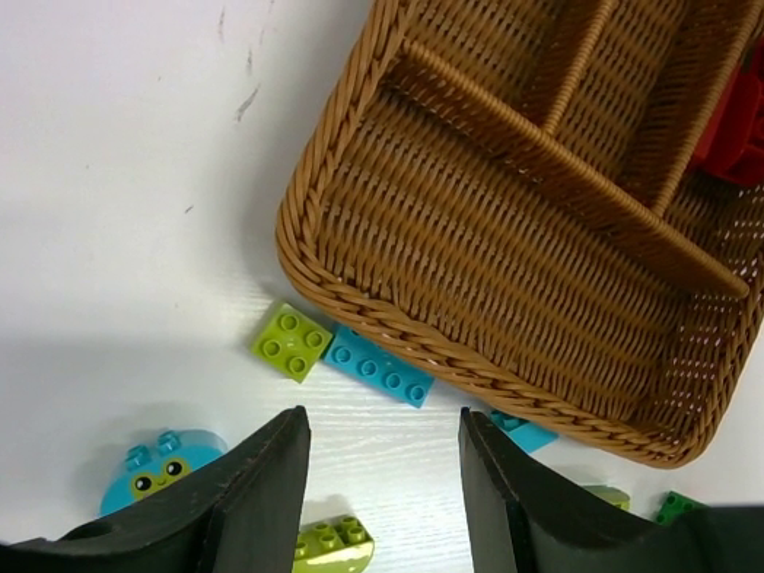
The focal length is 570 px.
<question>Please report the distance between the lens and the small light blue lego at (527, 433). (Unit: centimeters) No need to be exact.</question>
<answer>Maybe 34 cm.</answer>
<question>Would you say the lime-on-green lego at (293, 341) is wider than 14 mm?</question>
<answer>yes</answer>
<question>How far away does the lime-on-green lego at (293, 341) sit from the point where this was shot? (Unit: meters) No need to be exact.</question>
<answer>That's 0.29 m.</answer>
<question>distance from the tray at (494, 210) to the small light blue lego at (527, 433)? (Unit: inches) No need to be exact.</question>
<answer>Around 5 in.</answer>
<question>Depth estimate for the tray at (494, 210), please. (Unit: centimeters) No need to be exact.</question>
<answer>About 34 cm from the camera.</answer>
